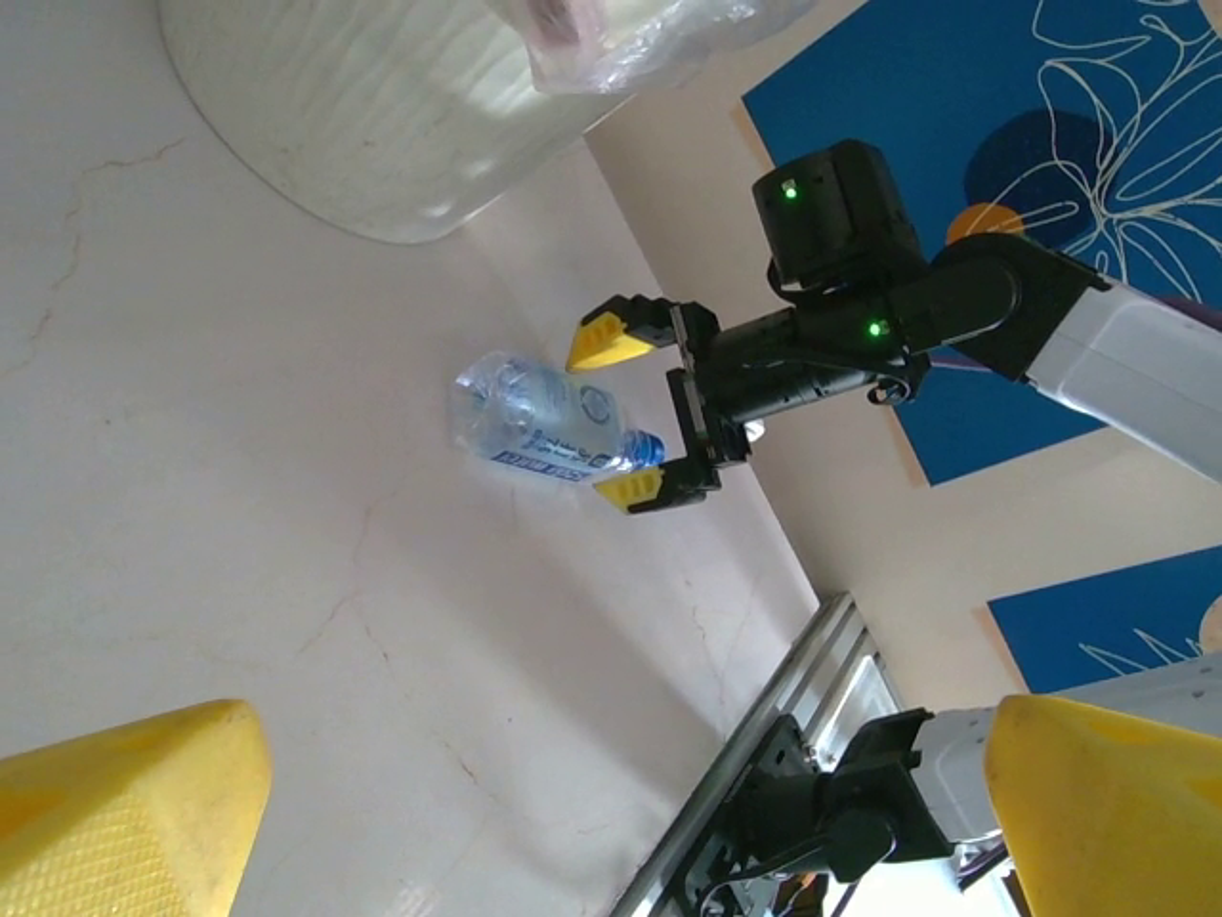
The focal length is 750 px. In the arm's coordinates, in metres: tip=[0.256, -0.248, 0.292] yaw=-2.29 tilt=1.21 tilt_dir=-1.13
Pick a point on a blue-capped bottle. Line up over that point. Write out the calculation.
Blue-capped bottle: at (524, 415)
Going straight down, the gripper lands at: (35, 875)
Offset right in the picture: about 0.150 m
Offset up in the picture: about 0.243 m
Picture right, in the arm's axes = (cos(yaw), sin(yaw)) = (cos(-2.29), sin(-2.29)) = (-0.659, -0.752)
Picture up, in the arm's axes = (-sin(yaw), cos(yaw)) = (0.752, -0.659)
Move = offset right * picture right + offset up * picture up = 0.150 * (-0.659, -0.752) + 0.243 * (0.752, -0.659) = (0.084, -0.273) m
Goal = tip + move = (0.256, -0.248) + (0.084, -0.273) = (0.340, -0.521) m
Length of the move = sqrt(0.084^2 + (-0.273)^2) = 0.286 m
Lined up to begin with (within 0.02 m)? 0.286 >= 0.02, so no
